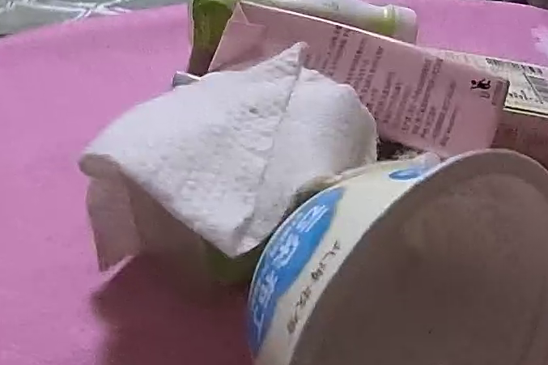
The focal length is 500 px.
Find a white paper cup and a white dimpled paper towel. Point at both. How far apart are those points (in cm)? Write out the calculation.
White paper cup: pixel (329, 322), depth ≈ 8.7 cm
White dimpled paper towel: pixel (218, 157), depth ≈ 13.8 cm
Offset across the image ≈ 4.7 cm
Depth offset = 13.8 - 8.7 = 5.1 cm
Distance = √(offset across the image² + depth offset²) = √(4.7² + 5.1²) = 6.9 cm
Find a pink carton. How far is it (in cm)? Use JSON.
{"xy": [433, 103], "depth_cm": 17.3}
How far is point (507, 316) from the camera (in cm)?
11.5
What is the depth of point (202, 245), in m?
0.164
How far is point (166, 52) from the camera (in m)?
0.322
